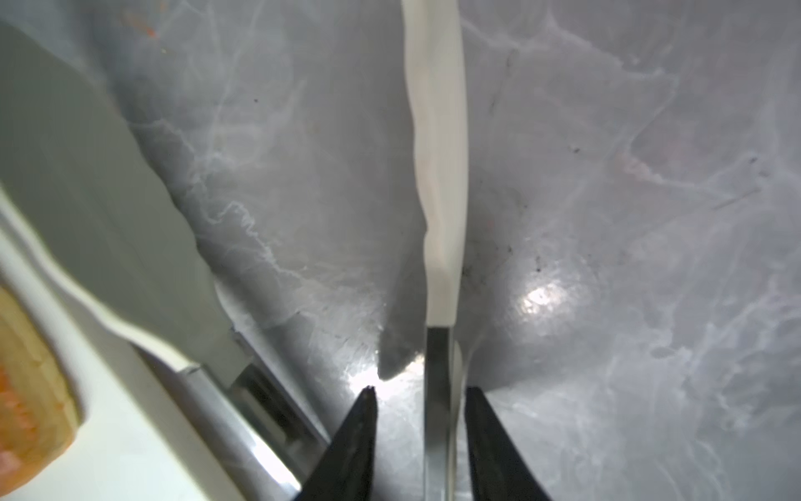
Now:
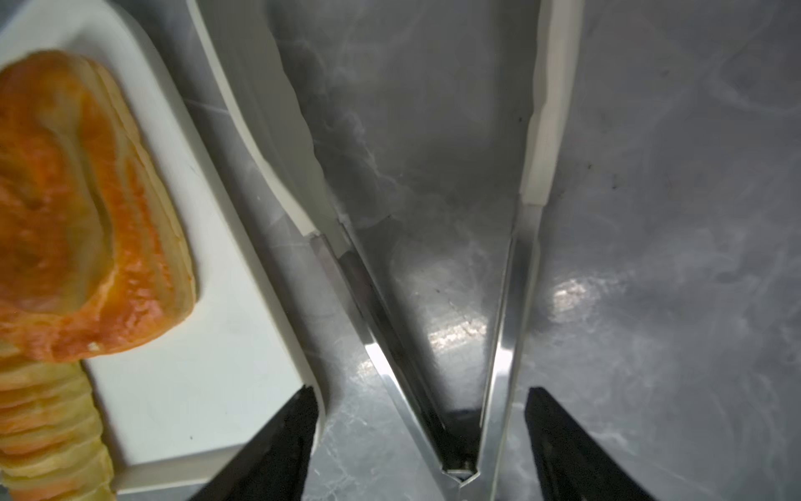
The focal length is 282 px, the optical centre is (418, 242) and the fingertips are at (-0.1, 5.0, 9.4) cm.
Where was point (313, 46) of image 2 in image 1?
[177, 128]
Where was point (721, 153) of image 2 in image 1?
[642, 229]
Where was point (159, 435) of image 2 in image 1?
out of view
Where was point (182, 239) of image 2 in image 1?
[47, 360]
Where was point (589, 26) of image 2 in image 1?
[490, 101]
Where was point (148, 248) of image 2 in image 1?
out of view
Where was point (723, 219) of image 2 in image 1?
[650, 295]
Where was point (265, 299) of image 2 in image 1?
[155, 425]
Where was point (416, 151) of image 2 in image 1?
[318, 241]
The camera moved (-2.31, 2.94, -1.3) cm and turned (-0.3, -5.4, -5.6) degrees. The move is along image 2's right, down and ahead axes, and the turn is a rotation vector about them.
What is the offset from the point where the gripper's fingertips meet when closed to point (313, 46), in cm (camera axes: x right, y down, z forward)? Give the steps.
In image 1: (177, 128)
Lens distortion: small
Corrected for the turn = (177, 128) rotated by (0.3, 5.4, 5.6) degrees = (230, 114)
Parallax in x = 230 - 313 = -83 px
Pixels from centre = 230 - 418 = -188 px
Depth = (focal length × move right - pixels from centre × move ahead) / parallax = (282 × (-2.31) - (-188) × (-1.3)) / (-83) = (-651.42 - 244.4) / (-83) = -895.82 / (-83) = 10.8 cm
Right of the camera ≈ -4.1 cm
Down from the camera ≈ -7.1 cm
Offset = (right, down, depth) - fingertips = (-4.1, -7.1, 10.8) - (-0.1, 5.0, 9.4) = (-4.0, -12.1, 1.4) cm
Would closing now pinch that exact spot? no
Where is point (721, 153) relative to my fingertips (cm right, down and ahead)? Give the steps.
In image 1: (642, 229)
Lens distortion: small
Corrected for the turn = (642, 229) rotated by (0.3, 5.4, 5.6) degrees = (689, 252)
Parallax in y = 252 - 153 = 99 px
Pixels from centre = 252 - 242 = 10 px
Depth = (focal length × move down - pixels from centre × move ahead) / parallax = (282 × 2.94 - 10 × (-1.3)) / 99 = (829.08 - (-13)) / 99 = 842.08 / 99 = 8.5 cm
Right of the camera ≈ 9.2 cm
Down from the camera ≈ -2.5 cm
Offset = (right, down, depth) - fingertips = (9.2, -2.5, 8.5) - (-0.1, 5.0, 9.4) = (9.3, -7.5, -0.9) cm
Would closing now pinch that exact spot? no
